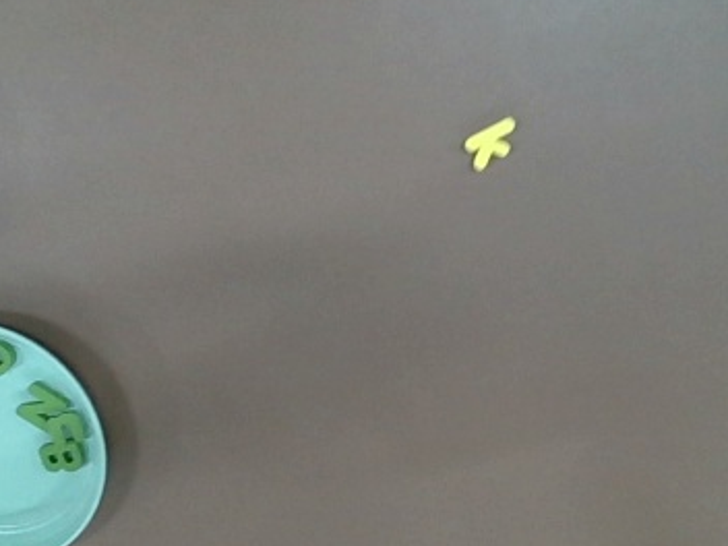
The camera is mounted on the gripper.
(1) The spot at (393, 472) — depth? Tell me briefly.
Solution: Roughly 0.588 meters.
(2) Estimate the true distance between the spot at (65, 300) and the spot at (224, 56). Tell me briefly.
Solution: Straight line: 0.209 meters.
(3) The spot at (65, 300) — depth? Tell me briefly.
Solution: Estimated at 0.568 meters.
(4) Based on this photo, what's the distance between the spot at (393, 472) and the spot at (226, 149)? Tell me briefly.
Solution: 0.262 meters or so.
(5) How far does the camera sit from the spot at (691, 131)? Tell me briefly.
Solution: Maybe 0.528 meters.
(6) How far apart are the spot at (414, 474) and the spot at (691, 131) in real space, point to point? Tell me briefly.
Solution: approx 0.302 meters
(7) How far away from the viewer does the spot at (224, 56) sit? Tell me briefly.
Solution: The spot at (224, 56) sits about 0.527 meters away.
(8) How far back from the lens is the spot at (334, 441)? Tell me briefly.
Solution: Approximately 0.585 meters.
